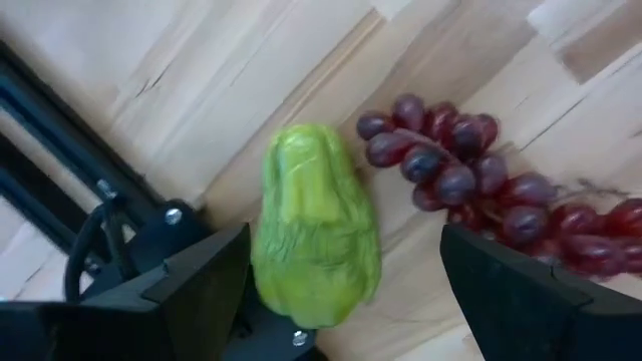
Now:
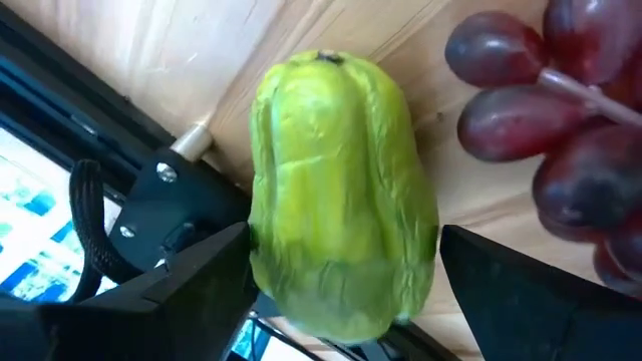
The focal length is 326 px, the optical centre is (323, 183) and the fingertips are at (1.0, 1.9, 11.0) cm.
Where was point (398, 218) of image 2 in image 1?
[352, 198]
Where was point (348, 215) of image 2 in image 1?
[325, 191]
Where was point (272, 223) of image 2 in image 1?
[278, 214]
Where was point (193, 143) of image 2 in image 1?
[194, 201]
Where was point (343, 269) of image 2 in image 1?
[326, 227]
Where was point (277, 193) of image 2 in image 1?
[282, 192]
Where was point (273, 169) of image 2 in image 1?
[279, 181]
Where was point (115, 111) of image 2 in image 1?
[134, 180]
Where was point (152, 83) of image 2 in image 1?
[171, 162]
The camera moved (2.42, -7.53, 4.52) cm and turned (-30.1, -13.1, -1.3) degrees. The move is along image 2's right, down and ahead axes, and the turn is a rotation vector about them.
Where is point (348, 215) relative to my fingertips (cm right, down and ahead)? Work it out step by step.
Match in image 1: (325, 191)
Lens distortion: small
With the camera's turn undone = (325, 191) rotated by (30.1, 13.1, 1.3) degrees = (411, 2)
Disparity in y = 2 - 215 = -213 px
Pixels from centre = 2 - 183 = -181 px
Depth = (focal length · move down - pixels from centre · move ahead) / disparity = (326 · (-7.53) - (-181) · 4.52) / (-213) = (-2454.78 - (-818.12)) / (-213) = -1636.66 / (-213) = 7.7 cm
Right of the camera = (x - centre x) · depth / focal length = (348 - 323) · 7.7 / 326 = 0.6 cm
Down from the camera = (y - centre y) · depth / focal length = (215 - 183) · 7.7 / 326 = 0.8 cm
Offset = (right, down, depth) - fingertips = (0.6, 0.8, 7.7) - (1.0, 1.9, 11.0) = (-0.4, -1.1, -3.3) cm
Between the fingers? no
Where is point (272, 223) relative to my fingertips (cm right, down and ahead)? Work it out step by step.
Match in image 1: (278, 214)
Lens distortion: small
With the camera's turn undone = (278, 214) rotated by (30.1, 13.1, 1.3) degrees = (355, 33)
Disparity in y = 33 - 223 = -190 px
Pixels from centre = 33 - 183 = -150 px
Depth = (focal length · move down - pixels from centre · move ahead) / disparity = (326 · (-7.53) - (-150) · 4.52) / (-190) = (-2454.78 - (-678)) / (-190) = -1776.78 / (-190) = 9.4 cm
Right of the camera = (x - centre x) · depth / focal length = (272 - 323) · 9.4 / 326 = -1.5 cm
Down from the camera = (y - centre y) · depth / focal length = (223 - 183) · 9.4 / 326 = 1.2 cm
Offset = (right, down, depth) - fingertips = (-1.5, 1.2, 9.4) - (1.0, 1.9, 11.0) = (-2.5, -0.7, -1.6) cm
Between the fingers? maybe
